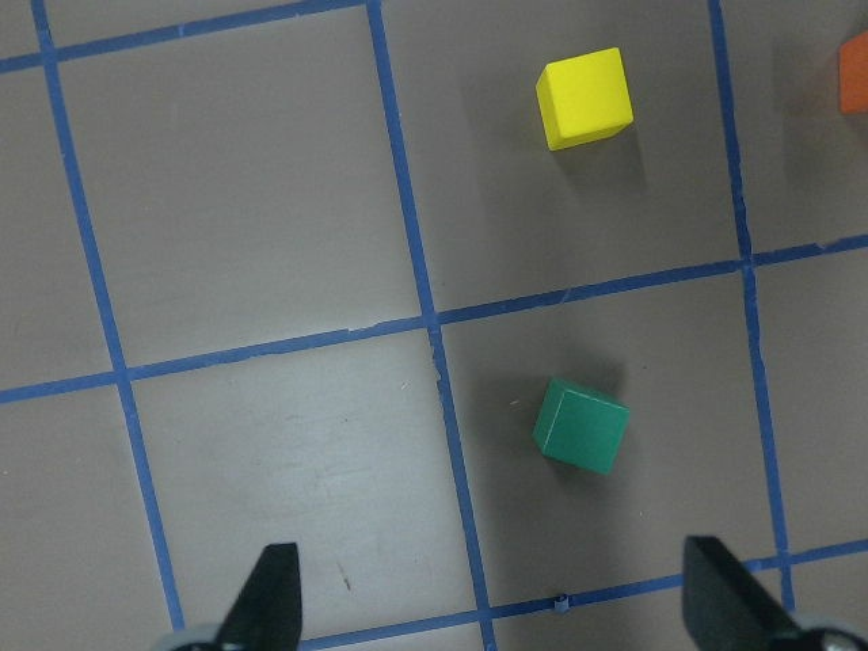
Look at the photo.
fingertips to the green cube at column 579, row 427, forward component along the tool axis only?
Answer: ~26.9cm.
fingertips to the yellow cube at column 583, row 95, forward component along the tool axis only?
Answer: ~27.2cm.
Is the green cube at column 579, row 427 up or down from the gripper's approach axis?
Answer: Down.
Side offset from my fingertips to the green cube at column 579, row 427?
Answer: 8.5cm to the right.
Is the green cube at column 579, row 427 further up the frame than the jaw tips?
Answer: Yes.
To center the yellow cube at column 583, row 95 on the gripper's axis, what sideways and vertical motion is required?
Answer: 8.4cm to the right; 18.3cm up.
